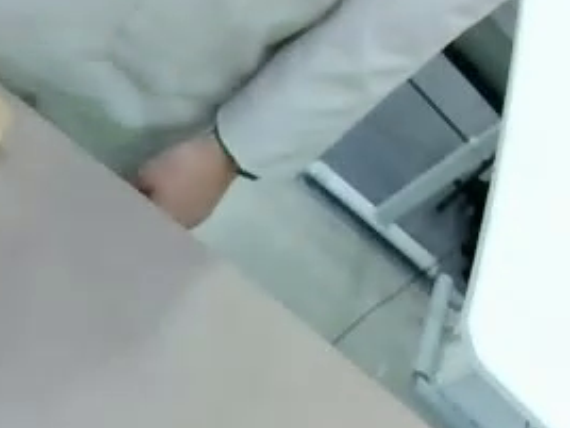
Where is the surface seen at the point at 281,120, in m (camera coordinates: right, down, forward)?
(-0.001, -0.073, 0.600)

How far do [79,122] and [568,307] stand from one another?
61.8 cm

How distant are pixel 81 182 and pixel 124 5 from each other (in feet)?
0.452

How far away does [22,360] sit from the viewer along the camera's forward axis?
48.0cm

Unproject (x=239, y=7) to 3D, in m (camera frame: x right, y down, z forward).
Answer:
(-0.028, -0.144, 0.526)

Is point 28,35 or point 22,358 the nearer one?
point 22,358

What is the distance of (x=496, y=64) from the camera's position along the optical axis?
1.661 m

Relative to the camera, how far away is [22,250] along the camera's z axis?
0.517 meters

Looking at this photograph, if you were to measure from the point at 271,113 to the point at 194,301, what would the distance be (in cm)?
15.6

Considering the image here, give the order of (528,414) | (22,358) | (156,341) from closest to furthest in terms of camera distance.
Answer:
(22,358) < (156,341) < (528,414)

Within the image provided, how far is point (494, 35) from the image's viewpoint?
5.393ft

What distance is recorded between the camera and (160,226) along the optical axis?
596 mm

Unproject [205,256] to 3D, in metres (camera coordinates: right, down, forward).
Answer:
(-0.063, 0.033, 0.608)

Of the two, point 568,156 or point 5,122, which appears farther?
point 568,156

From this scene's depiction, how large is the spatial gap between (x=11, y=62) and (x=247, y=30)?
0.675ft

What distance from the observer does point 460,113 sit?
7.014ft

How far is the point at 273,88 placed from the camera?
1.933 ft

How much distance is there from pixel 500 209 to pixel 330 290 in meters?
0.770

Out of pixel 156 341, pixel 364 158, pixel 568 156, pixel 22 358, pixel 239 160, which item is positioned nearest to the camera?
pixel 22 358

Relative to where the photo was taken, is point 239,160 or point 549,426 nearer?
point 239,160

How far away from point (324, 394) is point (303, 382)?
0.89 inches

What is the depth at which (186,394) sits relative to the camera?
54.0cm

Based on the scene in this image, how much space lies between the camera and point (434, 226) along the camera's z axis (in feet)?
6.357
